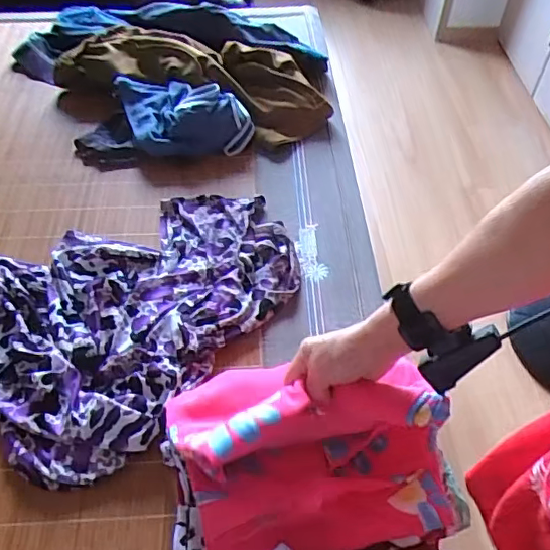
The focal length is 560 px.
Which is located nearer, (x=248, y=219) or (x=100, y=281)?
(x=100, y=281)

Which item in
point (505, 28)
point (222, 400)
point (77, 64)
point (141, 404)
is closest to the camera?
point (222, 400)

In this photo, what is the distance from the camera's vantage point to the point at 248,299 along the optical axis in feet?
2.573

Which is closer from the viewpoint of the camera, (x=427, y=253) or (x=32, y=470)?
(x=32, y=470)

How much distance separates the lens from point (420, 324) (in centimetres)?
48.2

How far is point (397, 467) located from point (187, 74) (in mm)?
793

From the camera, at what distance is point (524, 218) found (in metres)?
0.400

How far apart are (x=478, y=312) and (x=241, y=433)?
0.223 meters

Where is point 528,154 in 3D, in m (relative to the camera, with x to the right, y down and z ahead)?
(0.851, -0.404, 1.888)

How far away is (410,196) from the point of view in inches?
72.33

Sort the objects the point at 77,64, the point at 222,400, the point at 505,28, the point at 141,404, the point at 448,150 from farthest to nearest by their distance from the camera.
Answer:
1. the point at 505,28
2. the point at 448,150
3. the point at 77,64
4. the point at 141,404
5. the point at 222,400

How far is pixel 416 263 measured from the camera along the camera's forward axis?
1895 mm

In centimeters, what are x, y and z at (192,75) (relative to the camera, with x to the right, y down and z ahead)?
(-15.1, -36.9, 103.7)

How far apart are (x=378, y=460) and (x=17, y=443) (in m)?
0.407

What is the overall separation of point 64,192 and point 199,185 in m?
0.225

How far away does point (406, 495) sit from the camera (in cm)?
53.8

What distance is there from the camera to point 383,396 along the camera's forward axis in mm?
528

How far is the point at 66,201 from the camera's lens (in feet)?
3.052

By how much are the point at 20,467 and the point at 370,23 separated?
2.372 metres

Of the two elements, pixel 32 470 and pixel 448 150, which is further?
pixel 448 150

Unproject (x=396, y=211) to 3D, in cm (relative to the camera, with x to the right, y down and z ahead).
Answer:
(39.7, -20.9, 183.8)

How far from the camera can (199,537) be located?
1.796 ft

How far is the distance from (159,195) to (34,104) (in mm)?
403
